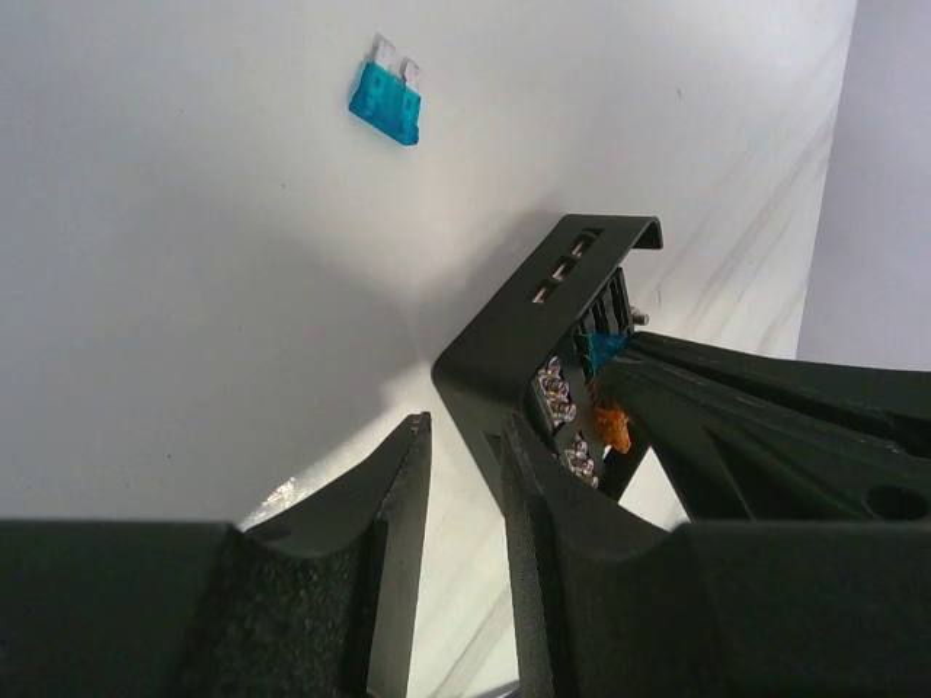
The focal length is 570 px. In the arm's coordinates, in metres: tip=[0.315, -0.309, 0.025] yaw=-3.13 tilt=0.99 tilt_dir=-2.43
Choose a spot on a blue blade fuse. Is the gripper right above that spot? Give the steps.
Blue blade fuse: pixel (386, 101)
Going straight down, the gripper lands at: (398, 404)
Error right in the picture ~ -0.002 m
Error up in the picture ~ 0.078 m
Picture right, in the arm's axes = (cos(yaw), sin(yaw)) = (cos(-3.13), sin(-3.13)) = (-1.000, -0.012)
Picture up, in the arm's axes = (-sin(yaw), cos(yaw)) = (0.012, -1.000)
Move = error right * picture right + error up * picture up = -0.002 * (-1.000, -0.012) + 0.078 * (0.012, -1.000) = (0.003, -0.078) m
Goal = tip + move = (0.315, -0.309) + (0.003, -0.078) = (0.318, -0.387) m
Length of the move = sqrt(0.003**2 + (-0.078)**2) = 0.078 m
Lined up (within 0.02 m)? 0.078 >= 0.02, so no
